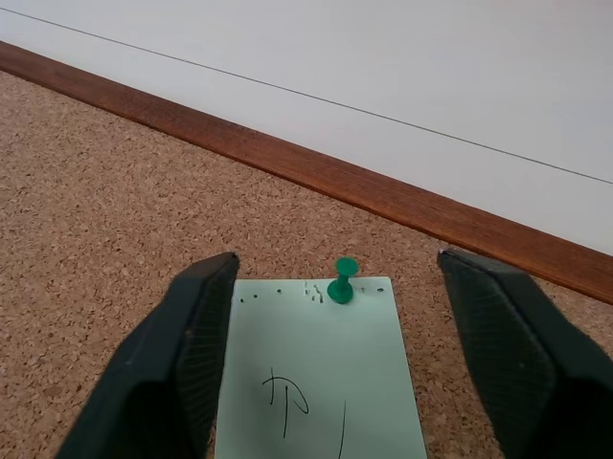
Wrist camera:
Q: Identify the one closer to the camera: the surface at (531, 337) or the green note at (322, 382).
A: surface at (531, 337)
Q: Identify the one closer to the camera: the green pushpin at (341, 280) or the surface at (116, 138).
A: green pushpin at (341, 280)
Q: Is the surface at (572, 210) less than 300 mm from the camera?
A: Yes.
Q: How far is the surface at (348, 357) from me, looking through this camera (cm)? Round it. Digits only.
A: 10
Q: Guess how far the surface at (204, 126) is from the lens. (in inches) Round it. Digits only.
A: 6
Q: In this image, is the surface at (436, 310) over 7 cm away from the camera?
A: Yes.
